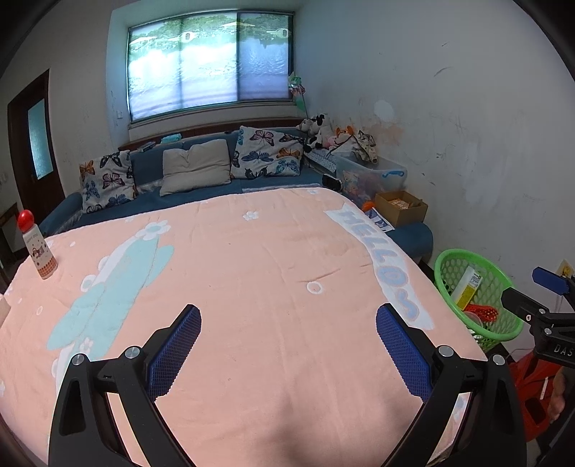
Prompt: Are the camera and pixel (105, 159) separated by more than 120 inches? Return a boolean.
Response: false

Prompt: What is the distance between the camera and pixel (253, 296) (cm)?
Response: The depth is 32.7 centimetres.

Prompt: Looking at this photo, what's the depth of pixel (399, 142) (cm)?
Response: Around 115.3 centimetres.

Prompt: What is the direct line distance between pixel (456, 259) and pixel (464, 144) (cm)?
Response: About 75.3 centimetres.

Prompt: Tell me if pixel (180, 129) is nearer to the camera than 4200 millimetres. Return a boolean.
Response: true

